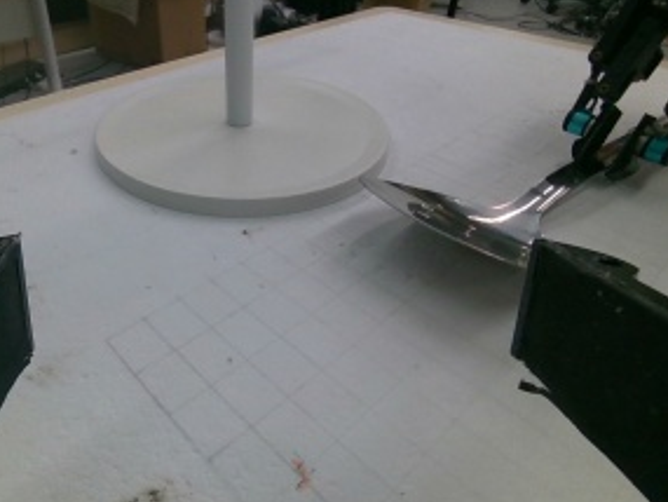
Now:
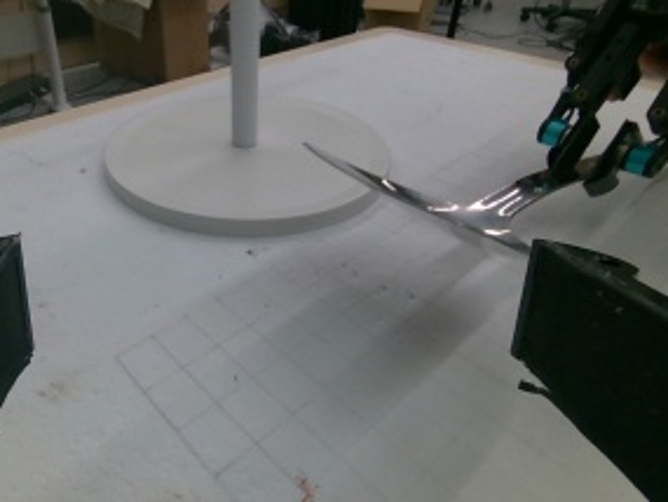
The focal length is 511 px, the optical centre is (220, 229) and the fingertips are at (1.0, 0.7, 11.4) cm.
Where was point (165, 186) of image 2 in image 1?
[158, 167]
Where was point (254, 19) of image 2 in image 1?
[249, 0]
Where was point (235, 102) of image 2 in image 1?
[229, 82]
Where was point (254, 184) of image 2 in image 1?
[249, 163]
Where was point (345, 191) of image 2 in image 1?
[344, 169]
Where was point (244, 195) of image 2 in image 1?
[239, 175]
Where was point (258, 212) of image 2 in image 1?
[254, 191]
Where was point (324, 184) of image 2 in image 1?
[322, 162]
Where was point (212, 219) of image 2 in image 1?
[205, 199]
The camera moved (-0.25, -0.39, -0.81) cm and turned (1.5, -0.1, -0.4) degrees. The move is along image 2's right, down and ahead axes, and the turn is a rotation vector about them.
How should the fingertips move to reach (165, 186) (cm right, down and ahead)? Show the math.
Match in image 1: (158, 167)
Lens distortion: small
Without the rotation = (158, 167) rotated by (-1.5, 0.1, 0.4) degrees = (159, 180)
Shift in x = 159 − 165 = -6 px, too small to triangulate
Depth by eye ≈ 33.2 cm
Right of the camera = (x − centre x) × depth ÷ focal length = (165 − 220) × 33.2 ÷ 511 = -3.6 cm
Down from the camera = (y − centre y) × depth ÷ focal length = (186 − 229) × 33.2 ÷ 511 = -2.8 cm
From the fingertips = (right, down, depth) − fingertips = (-3.6, -2.8, 33.2) − (1.0, 0.7, 11.4) = (-4.6, -3.5, 21.8) cm
Between the fingers? no
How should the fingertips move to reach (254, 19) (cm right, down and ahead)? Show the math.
Match in image 1: (249, 0)
Lens distortion: small
Without the rotation = (249, 0) rotated by (-1.5, 0.1, 0.4) degrees = (251, 16)
Shift in x = 251 − 254 = -3 px, too small to triangulate
Depth by eye ≈ 32.7 cm
Right of the camera = (x − centre x) × depth ÷ focal length = (254 − 220) × 32.7 ÷ 511 = 2.2 cm
Down from the camera = (y − centre y) × depth ÷ focal length = (19 − 229) × 32.7 ÷ 511 = -13.4 cm
From the fingertips = (right, down, depth) − fingertips = (2.2, -13.4, 32.7) − (1.0, 0.7, 11.4) = (1.2, -14.1, 21.3) cm
Between the fingers? no
